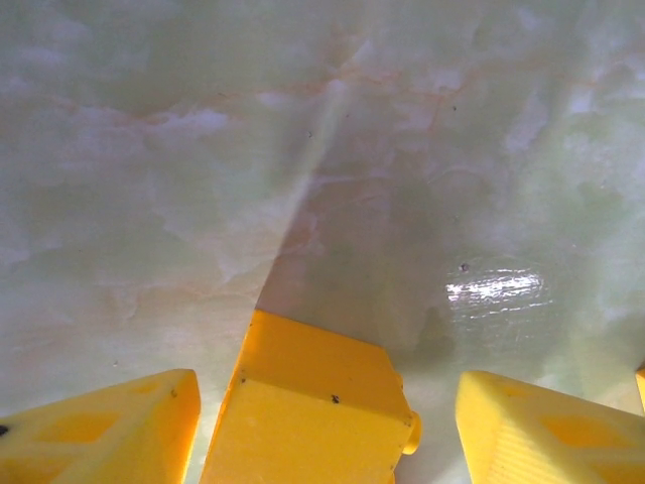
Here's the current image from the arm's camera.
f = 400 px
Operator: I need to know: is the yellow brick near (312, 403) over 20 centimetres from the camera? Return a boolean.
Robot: False
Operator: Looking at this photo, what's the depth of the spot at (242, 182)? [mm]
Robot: 98 millimetres
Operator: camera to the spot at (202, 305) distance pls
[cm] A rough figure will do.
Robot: 10 centimetres
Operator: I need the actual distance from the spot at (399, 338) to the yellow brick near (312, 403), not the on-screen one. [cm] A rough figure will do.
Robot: 4 centimetres
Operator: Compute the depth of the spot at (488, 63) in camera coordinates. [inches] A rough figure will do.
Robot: 4 inches
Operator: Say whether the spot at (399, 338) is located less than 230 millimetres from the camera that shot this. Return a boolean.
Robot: True
